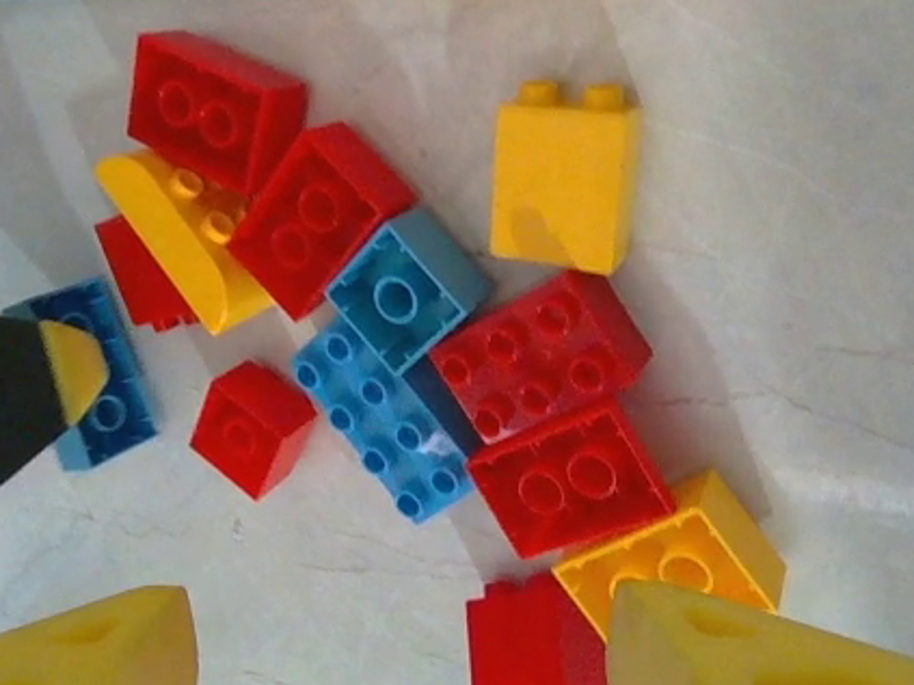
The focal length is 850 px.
In the wrist camera image, does the yellow lego located at (182, 217) need to be moved right or left to be at the yellow brick located at (565, 158)? -> Right
Considering the gripper fingers open to 3 in, is the yellow brick located at (565, 158) too wide to fit between them? Write 1 for yes and 0 for no. -> 0
